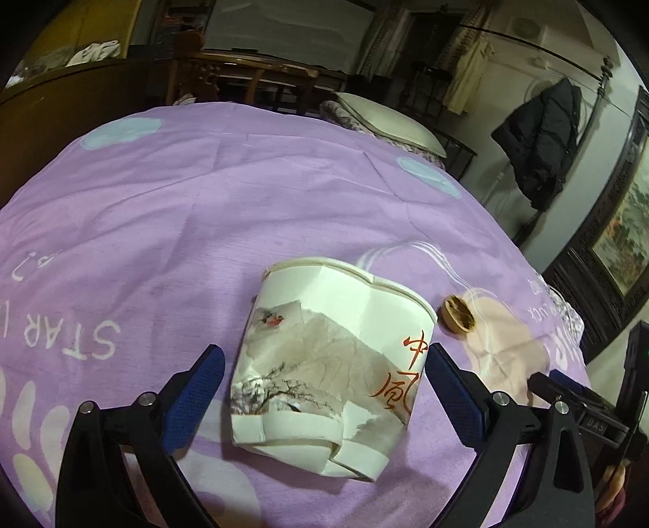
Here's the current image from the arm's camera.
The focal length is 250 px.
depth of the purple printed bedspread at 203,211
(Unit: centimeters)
Somewhere near 17.2 centimeters.
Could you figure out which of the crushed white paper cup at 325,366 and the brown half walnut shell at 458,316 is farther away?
That's the brown half walnut shell.
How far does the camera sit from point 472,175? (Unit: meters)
1.468 meters or so.
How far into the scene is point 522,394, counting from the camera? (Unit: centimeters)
It's roughly 14.7 centimeters from the lens.
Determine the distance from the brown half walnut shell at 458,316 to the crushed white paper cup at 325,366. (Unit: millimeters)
Roughly 137 millimeters.
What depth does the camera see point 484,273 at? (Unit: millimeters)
Estimated at 259 millimeters.
